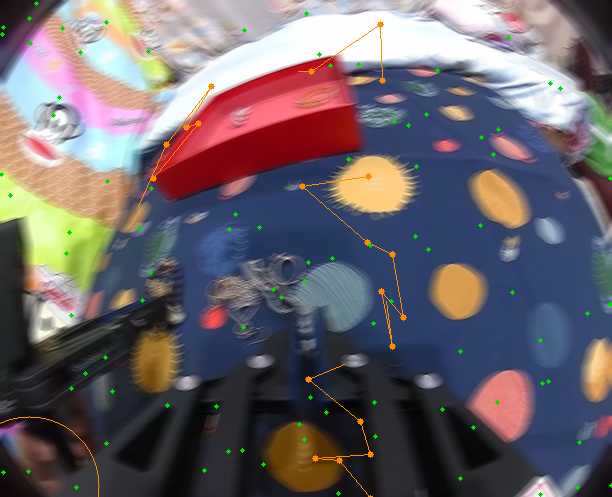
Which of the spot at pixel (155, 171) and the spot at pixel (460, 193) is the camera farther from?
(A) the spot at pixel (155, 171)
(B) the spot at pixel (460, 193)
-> A
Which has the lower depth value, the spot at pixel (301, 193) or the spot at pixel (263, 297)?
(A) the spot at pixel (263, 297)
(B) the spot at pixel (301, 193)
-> A
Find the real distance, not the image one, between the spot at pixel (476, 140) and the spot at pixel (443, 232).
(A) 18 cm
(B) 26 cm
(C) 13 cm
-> C
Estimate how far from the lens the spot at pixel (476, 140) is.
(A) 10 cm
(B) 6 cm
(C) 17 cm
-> C
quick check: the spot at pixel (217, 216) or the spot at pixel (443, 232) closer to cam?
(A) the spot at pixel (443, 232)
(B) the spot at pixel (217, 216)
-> A
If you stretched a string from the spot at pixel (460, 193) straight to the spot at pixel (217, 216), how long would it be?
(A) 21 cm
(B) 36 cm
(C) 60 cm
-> A
